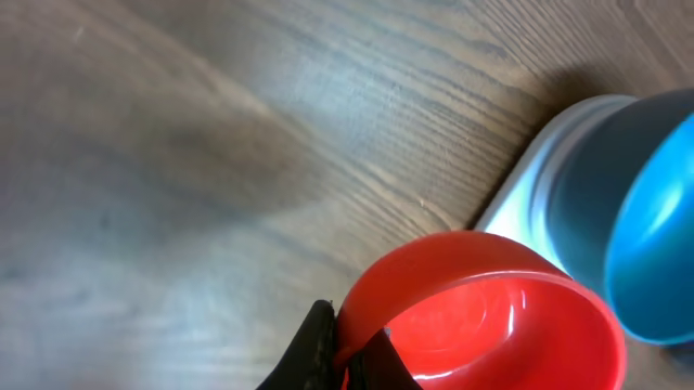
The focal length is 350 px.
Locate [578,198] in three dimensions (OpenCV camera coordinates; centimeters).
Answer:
(13.9, 0.2, 21.1)

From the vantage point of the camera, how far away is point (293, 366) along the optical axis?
6.1cm

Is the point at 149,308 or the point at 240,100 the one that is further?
the point at 149,308

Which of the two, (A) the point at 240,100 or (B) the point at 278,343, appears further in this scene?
(B) the point at 278,343

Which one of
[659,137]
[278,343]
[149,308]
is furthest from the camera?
[278,343]

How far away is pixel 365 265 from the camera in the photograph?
0.269 meters

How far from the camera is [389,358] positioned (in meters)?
0.064

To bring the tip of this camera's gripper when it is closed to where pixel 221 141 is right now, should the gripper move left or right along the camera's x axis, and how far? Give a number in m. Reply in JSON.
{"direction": "left", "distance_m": 0.076}

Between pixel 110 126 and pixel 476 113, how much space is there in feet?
0.775

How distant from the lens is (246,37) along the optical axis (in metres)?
0.201

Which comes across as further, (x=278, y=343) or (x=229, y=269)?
(x=278, y=343)

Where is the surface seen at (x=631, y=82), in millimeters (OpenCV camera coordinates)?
(234, -93, 288)

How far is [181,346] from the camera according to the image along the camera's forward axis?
0.247 m

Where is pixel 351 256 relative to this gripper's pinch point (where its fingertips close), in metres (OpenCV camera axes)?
(0.004, 0.011, 0.168)

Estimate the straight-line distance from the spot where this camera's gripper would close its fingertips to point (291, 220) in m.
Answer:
0.152

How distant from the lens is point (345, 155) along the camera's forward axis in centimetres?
23.8

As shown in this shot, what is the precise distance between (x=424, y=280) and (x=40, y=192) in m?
0.226

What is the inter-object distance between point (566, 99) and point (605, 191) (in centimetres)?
11.5

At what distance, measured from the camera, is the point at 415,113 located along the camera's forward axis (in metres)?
0.244

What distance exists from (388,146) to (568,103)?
0.508 feet

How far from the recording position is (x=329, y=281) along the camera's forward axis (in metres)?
0.264

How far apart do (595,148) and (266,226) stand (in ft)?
0.697

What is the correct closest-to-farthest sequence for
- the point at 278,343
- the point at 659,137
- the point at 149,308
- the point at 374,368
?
the point at 374,368 → the point at 659,137 → the point at 149,308 → the point at 278,343

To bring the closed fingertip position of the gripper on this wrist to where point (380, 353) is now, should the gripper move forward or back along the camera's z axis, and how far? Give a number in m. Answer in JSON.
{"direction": "back", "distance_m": 0.030}

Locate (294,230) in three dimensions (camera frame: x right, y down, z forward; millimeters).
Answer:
(-37, 24, 244)

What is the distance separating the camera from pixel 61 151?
193mm

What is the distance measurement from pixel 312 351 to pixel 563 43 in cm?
29.3
